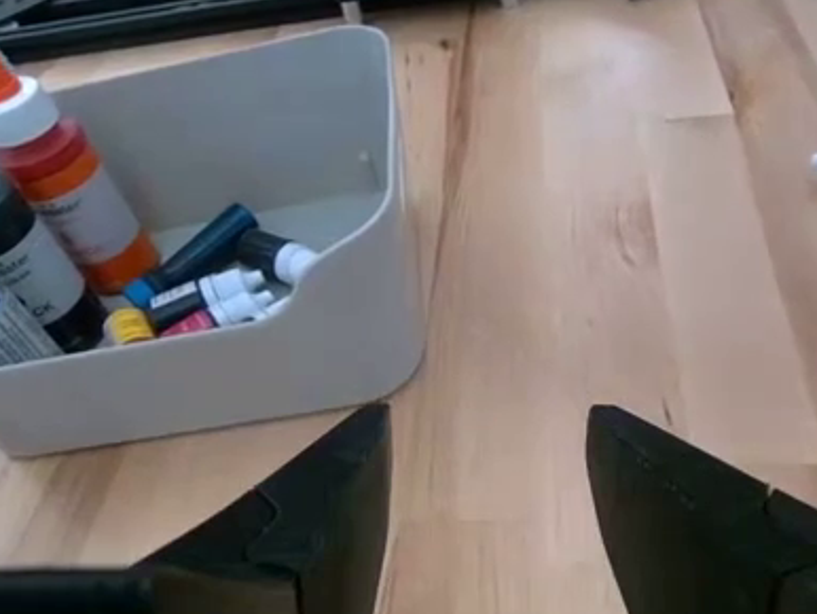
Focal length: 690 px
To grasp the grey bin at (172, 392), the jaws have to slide left.
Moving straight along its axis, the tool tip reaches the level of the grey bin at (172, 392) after eleven centimetres.
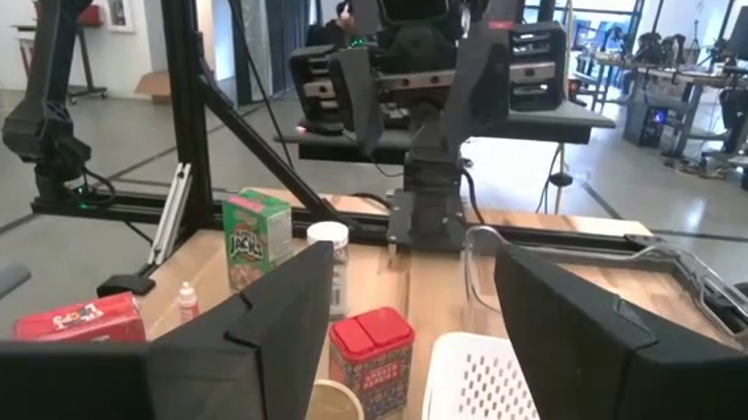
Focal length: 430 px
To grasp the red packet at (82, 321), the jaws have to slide left.
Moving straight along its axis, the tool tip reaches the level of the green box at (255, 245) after thirty-four centimetres.
